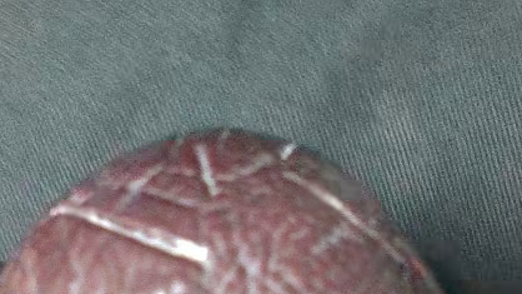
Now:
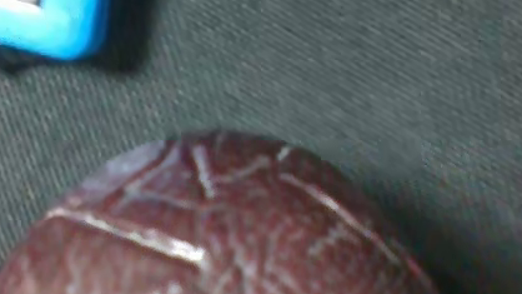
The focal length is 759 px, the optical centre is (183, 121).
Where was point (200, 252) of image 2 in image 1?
moved
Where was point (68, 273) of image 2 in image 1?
moved
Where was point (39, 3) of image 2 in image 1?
out of view
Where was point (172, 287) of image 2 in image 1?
moved
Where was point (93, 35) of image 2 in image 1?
out of view
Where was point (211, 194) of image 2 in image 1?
moved
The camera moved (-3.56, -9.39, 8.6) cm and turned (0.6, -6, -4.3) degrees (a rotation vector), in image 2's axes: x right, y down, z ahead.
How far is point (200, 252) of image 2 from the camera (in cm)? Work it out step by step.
In image 1: it moved, so can't triangulate
Estimated depth ≈ 8.0 cm
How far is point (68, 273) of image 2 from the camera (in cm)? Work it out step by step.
In image 1: it moved, so can't triangulate
Estimated depth ≈ 8.1 cm
